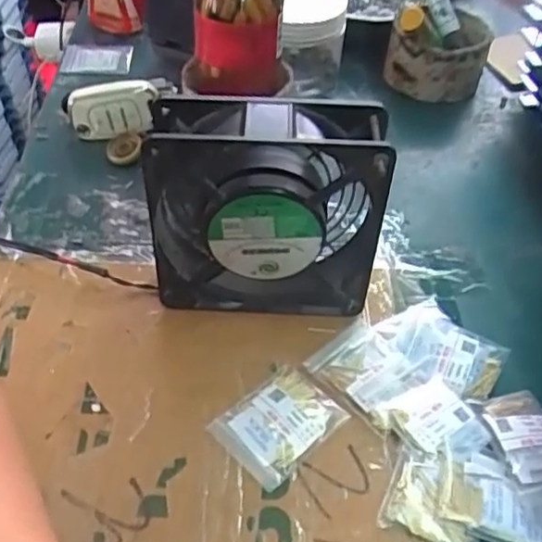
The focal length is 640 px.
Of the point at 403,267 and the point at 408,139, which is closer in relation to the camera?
the point at 403,267

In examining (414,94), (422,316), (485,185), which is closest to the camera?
(422,316)

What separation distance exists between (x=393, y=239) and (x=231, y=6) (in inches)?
7.38

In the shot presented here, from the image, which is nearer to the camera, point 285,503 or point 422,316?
point 285,503

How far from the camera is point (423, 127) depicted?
524 mm

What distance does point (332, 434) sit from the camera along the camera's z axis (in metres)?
0.324

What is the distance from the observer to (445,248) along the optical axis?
424 mm

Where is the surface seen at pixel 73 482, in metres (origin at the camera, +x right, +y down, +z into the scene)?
(-0.096, 0.103, 0.303)

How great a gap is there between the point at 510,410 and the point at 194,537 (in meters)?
0.173

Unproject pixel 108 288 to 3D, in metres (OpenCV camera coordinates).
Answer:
(-0.100, 0.011, 0.389)

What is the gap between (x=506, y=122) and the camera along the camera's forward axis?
1.739ft

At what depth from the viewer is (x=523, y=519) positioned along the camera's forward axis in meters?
0.296

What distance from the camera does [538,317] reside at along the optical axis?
38.7 cm

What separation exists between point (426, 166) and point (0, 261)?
31.2cm

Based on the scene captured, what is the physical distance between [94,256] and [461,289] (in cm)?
23.4

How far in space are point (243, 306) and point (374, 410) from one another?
10.2 cm

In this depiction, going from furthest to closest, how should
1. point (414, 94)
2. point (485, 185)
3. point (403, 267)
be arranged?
point (414, 94)
point (485, 185)
point (403, 267)

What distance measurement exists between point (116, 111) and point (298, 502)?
320 millimetres

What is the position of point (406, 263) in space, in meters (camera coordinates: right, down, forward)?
(0.087, -0.005, 0.415)

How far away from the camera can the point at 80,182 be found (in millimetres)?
464

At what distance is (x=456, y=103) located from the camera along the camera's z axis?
1.765ft

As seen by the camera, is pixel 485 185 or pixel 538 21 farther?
pixel 538 21

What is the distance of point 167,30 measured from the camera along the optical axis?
0.652m
